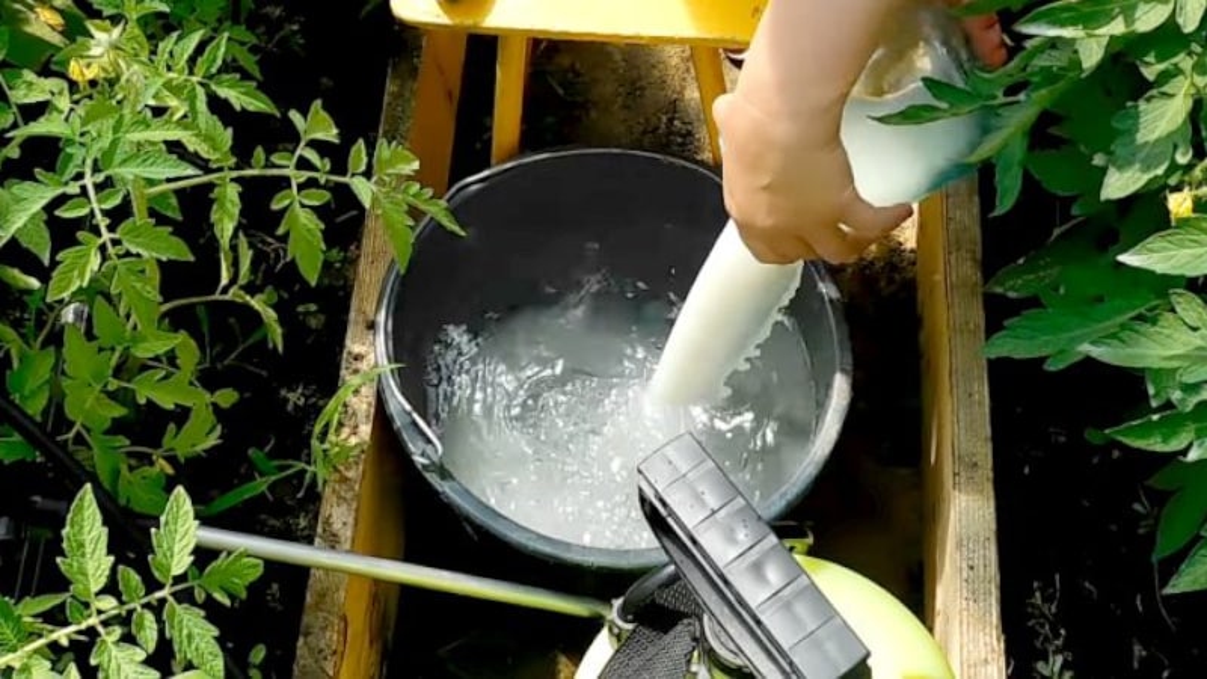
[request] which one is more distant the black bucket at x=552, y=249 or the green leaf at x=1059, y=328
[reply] The black bucket
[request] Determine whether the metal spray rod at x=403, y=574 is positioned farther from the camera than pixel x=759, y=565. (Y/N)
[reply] Y
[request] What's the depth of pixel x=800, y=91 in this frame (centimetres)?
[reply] 122.6 centimetres
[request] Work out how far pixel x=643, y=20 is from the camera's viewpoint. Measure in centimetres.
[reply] 148.3 centimetres
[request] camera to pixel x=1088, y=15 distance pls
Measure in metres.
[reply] 1.138 metres
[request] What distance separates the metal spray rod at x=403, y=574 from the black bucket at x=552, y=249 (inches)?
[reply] 15.0 inches
